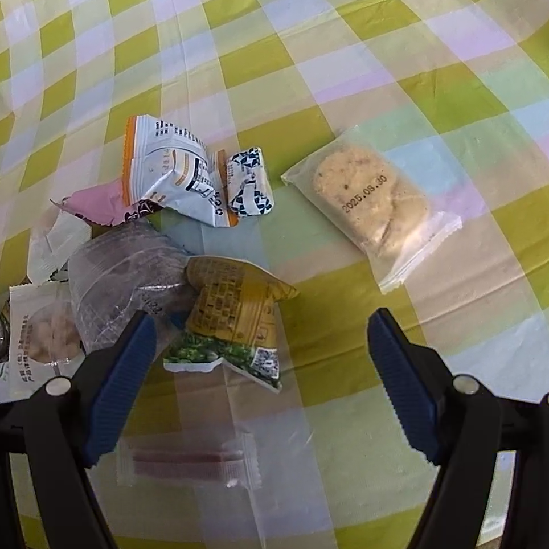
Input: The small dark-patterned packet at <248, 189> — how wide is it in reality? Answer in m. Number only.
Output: 0.022
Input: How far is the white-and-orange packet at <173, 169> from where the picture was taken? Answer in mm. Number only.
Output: 168
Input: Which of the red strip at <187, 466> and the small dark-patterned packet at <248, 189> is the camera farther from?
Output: small dark-patterned packet
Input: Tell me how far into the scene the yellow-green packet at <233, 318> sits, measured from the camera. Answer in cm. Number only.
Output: 12.4
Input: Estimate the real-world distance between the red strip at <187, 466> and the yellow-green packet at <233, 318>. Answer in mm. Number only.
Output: 70
